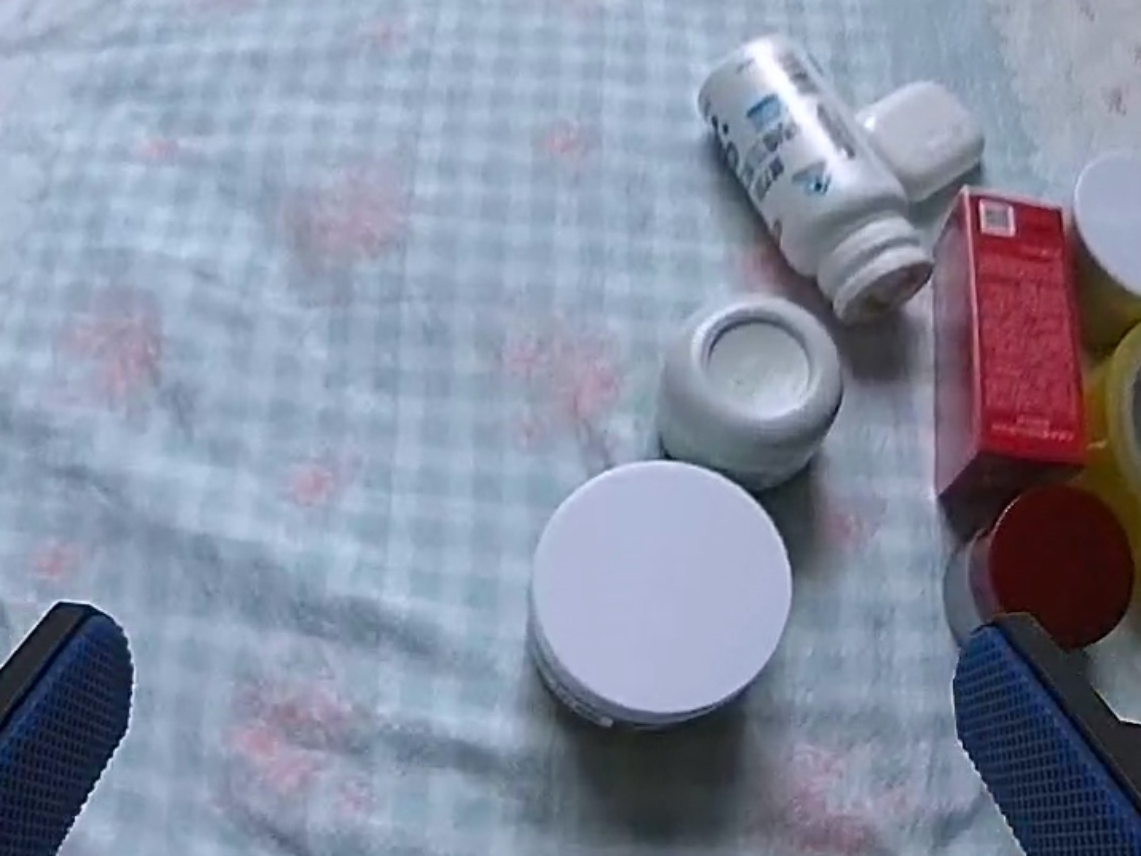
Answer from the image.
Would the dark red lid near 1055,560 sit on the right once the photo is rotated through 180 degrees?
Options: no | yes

no

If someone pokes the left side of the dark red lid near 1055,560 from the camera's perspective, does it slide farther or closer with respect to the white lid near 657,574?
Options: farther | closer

farther

